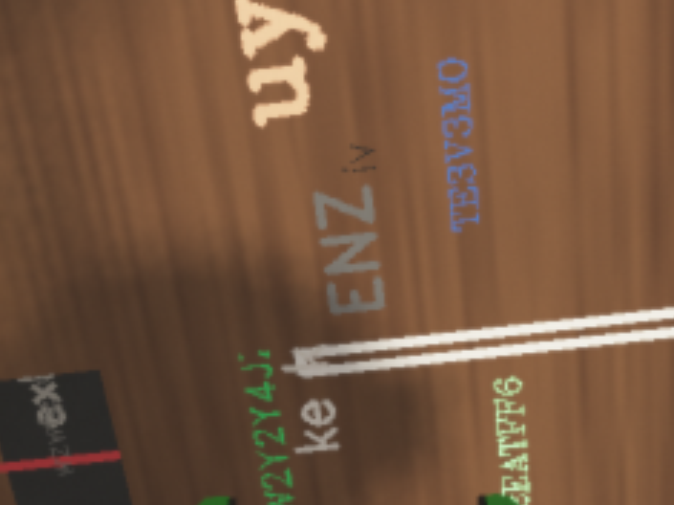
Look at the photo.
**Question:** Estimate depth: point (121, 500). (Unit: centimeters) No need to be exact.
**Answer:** 22 centimeters

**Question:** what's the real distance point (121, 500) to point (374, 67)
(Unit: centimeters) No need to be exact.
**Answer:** 11 centimeters

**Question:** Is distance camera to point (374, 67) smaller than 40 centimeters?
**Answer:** yes

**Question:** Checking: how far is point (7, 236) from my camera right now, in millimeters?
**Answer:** 198 millimeters

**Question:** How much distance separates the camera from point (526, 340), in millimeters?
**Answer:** 209 millimeters

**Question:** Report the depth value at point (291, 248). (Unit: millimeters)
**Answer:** 200 millimeters

